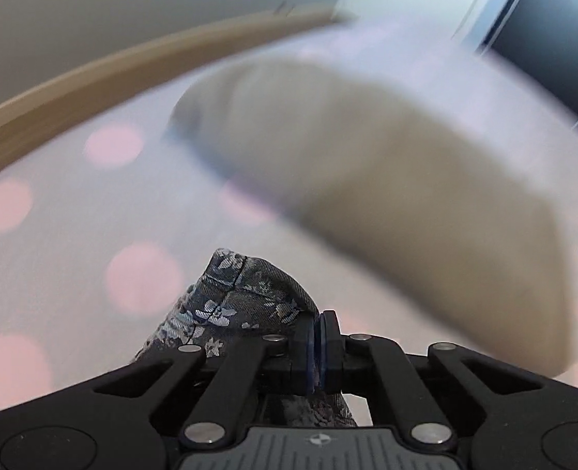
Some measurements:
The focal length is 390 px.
Measured from the camera, the spot at pixel (x=462, y=216) is 38.3 cm away.
Measured from the camera, the spot at pixel (x=575, y=291) is 49.4 cm away.
Measured from the camera, the spot at pixel (x=456, y=372) is 7.8 cm away.
